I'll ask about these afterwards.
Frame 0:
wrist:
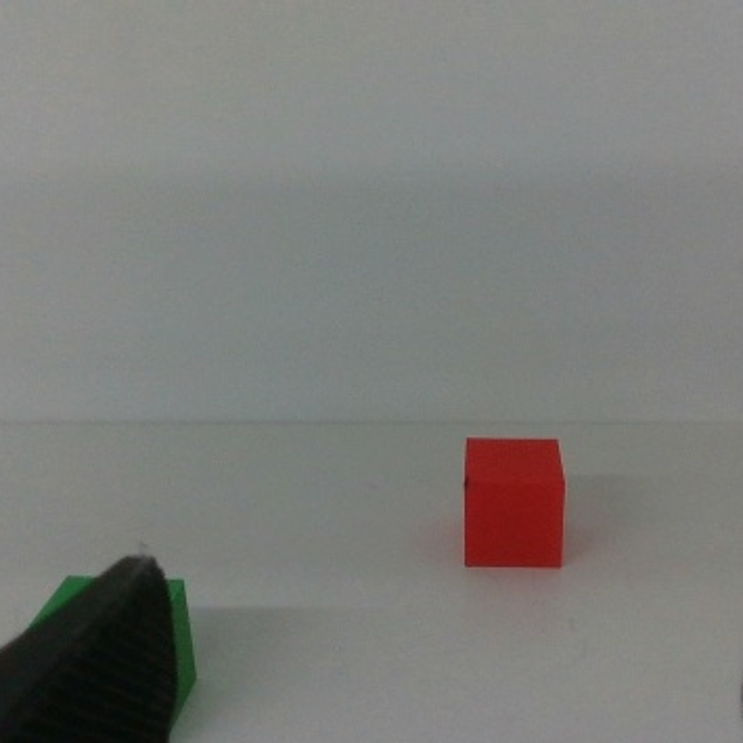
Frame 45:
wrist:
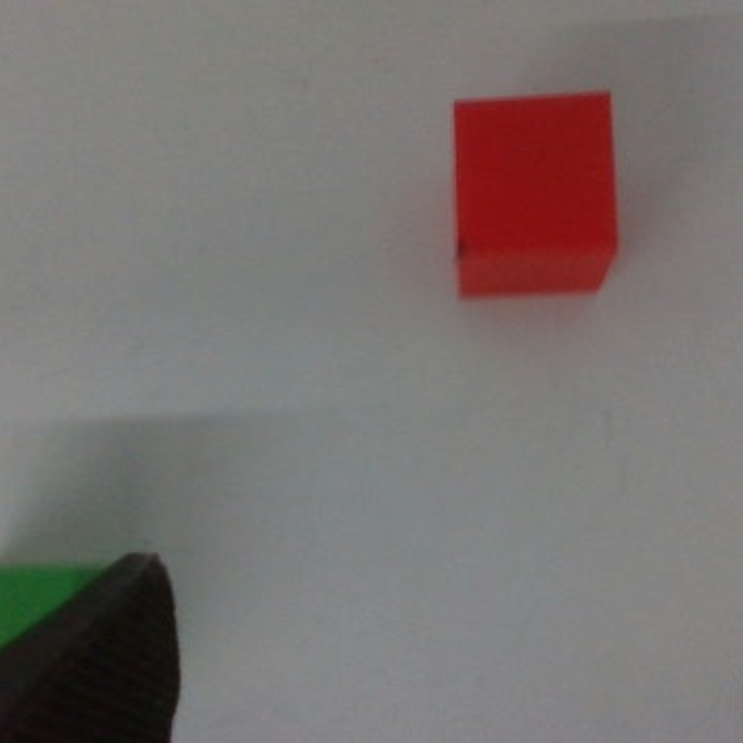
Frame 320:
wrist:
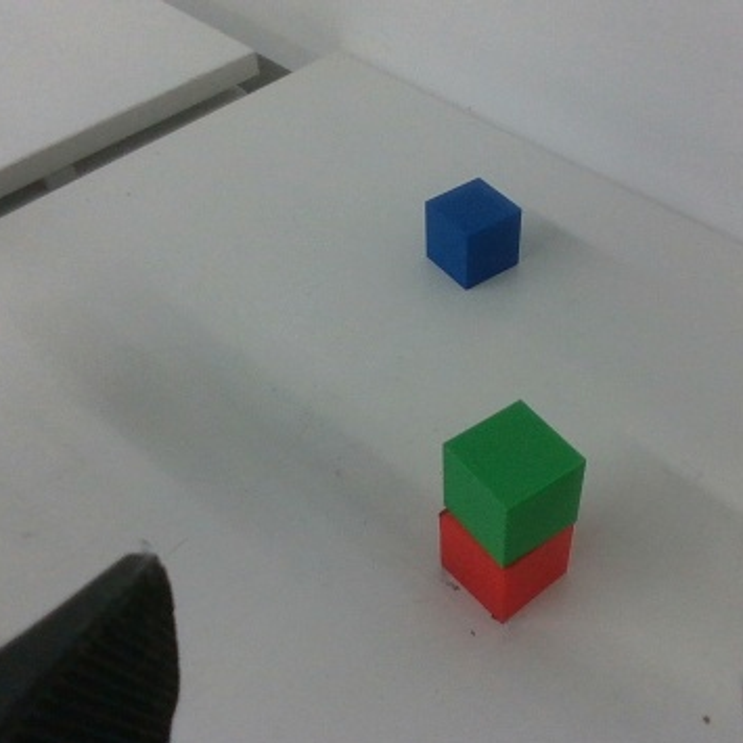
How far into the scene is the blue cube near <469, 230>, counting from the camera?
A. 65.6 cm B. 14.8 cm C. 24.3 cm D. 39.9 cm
A. 65.6 cm
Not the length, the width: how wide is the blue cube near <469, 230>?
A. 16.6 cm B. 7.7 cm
B. 7.7 cm
